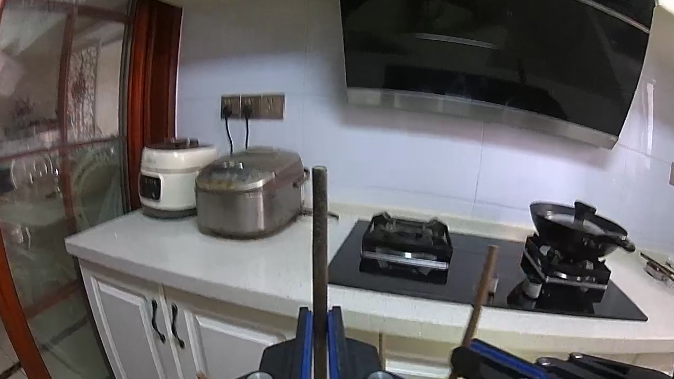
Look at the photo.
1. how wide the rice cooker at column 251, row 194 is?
29.9 cm
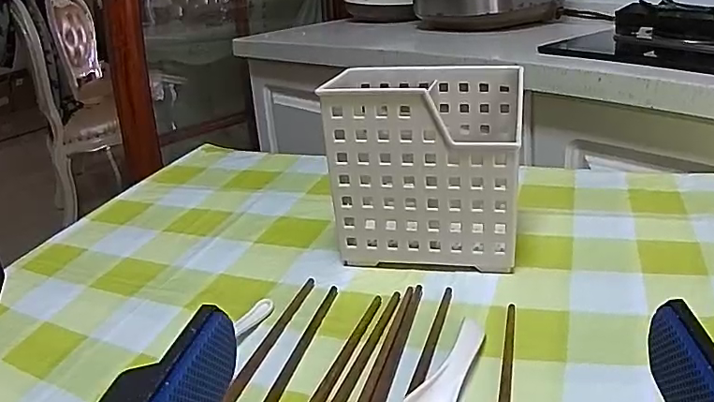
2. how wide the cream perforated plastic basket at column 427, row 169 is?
14.3 cm
